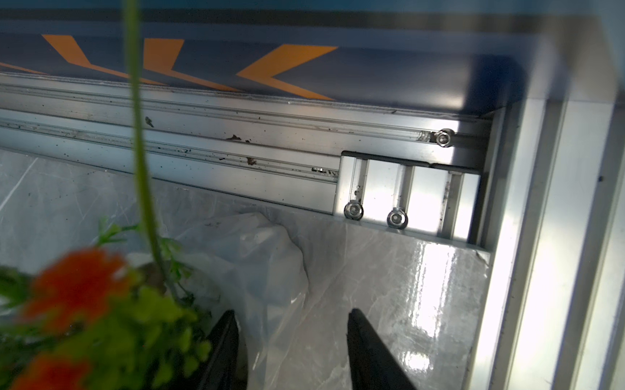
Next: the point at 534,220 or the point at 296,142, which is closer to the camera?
Comparing how far the point at 534,220 and the point at 296,142 are from the camera, the nearer is the point at 534,220.
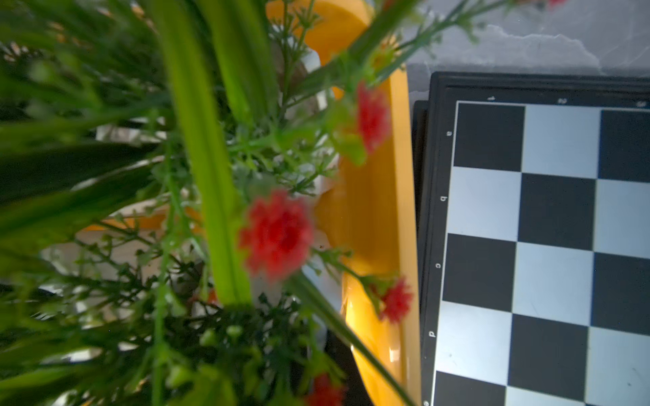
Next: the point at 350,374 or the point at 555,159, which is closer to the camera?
Comparing how far the point at 350,374 and the point at 555,159 are from the camera, the nearer is the point at 350,374.
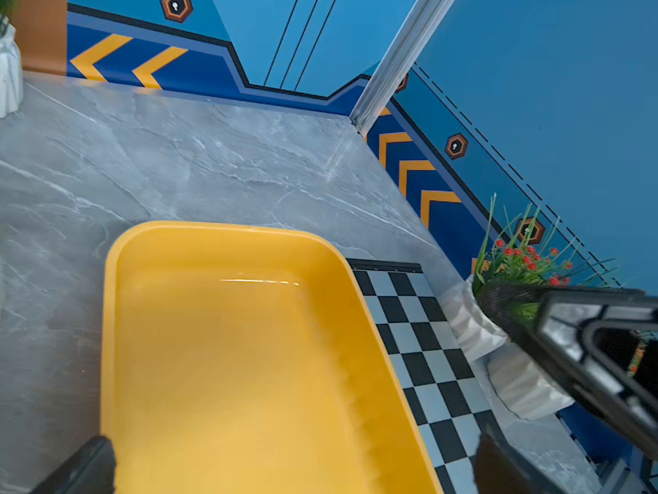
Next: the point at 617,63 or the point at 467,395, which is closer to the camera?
Comparing how far the point at 617,63 and the point at 467,395 are from the camera, the nearer is the point at 467,395.
